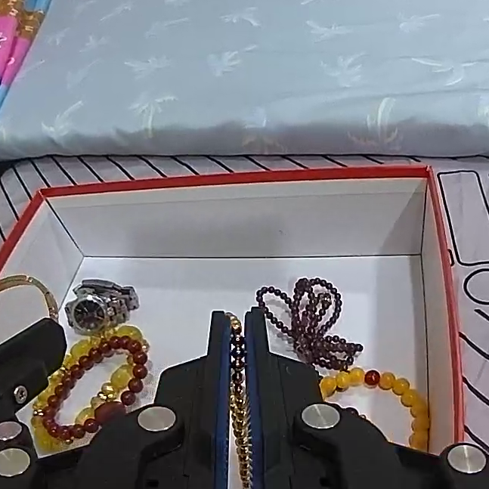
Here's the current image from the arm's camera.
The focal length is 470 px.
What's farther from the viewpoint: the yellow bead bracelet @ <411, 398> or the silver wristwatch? The silver wristwatch.
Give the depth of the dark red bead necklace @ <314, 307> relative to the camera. About 238 mm.
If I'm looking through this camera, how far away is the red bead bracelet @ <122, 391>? About 224 mm.
